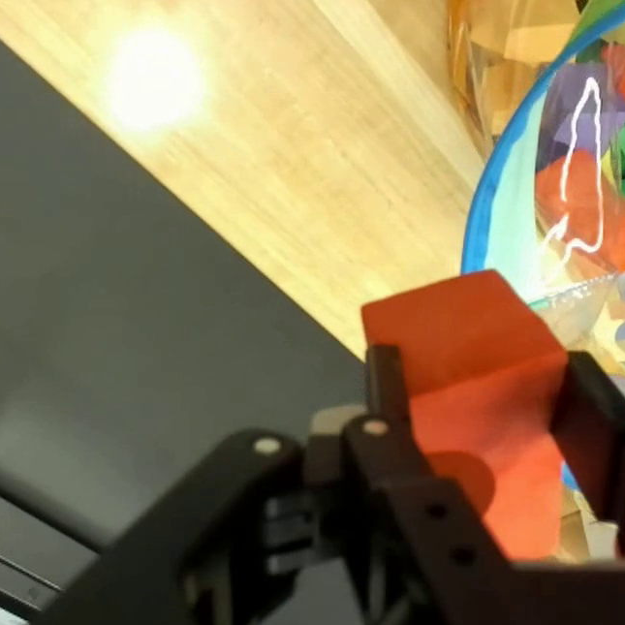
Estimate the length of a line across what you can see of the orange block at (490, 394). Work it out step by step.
Physical size ≈ 7.1 cm
Endpoints: (436, 284), (558, 533)
Size in pixels = √((558 − 436)² + (533 − 284)²) = 277 px
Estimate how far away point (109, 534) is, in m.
2.57
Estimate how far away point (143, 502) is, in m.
2.44
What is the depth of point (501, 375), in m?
0.15
